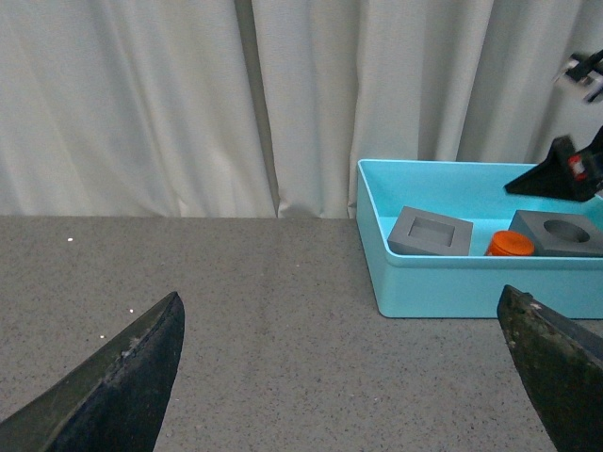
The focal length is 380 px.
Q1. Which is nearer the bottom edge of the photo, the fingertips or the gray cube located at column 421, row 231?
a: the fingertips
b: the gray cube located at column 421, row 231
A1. a: the fingertips

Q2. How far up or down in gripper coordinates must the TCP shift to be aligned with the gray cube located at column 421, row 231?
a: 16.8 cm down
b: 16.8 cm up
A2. a: 16.8 cm down

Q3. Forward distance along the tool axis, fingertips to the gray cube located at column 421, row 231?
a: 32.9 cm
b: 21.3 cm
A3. a: 32.9 cm

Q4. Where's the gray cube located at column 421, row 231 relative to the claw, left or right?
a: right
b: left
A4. a: right

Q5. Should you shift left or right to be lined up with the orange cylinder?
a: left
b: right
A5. b: right

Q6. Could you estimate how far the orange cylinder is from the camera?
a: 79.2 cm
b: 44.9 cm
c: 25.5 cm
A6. b: 44.9 cm

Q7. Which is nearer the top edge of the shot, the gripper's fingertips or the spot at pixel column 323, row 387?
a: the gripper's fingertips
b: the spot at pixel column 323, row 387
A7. a: the gripper's fingertips

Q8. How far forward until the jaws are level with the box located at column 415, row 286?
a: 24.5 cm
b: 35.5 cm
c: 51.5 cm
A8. a: 24.5 cm

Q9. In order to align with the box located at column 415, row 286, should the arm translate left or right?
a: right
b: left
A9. a: right

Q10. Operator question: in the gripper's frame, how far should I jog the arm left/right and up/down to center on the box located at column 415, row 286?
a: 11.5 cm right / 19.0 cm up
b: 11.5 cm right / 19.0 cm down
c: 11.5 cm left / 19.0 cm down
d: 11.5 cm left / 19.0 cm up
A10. b: 11.5 cm right / 19.0 cm down

